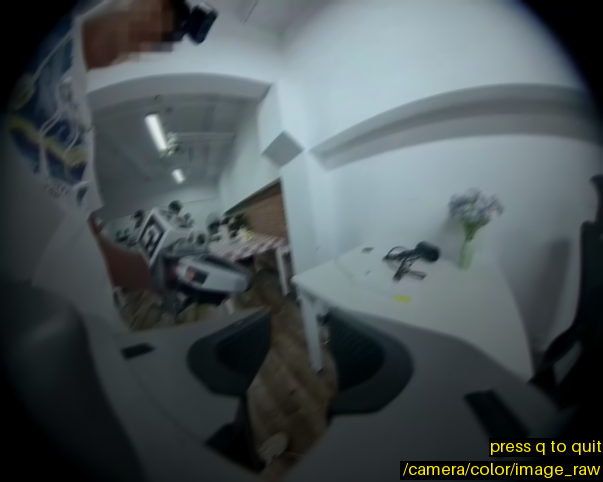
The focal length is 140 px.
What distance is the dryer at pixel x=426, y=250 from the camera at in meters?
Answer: About 0.57 meters
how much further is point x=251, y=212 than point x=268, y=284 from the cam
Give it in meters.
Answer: About 0.84 meters
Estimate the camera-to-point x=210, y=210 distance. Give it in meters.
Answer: About 4.89 meters
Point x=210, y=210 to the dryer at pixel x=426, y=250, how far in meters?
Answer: About 6.07 meters
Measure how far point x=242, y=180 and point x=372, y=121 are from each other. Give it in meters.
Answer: About 2.63 meters
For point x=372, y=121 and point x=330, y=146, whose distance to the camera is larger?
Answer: Point x=330, y=146
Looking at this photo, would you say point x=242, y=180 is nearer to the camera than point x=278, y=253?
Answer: No
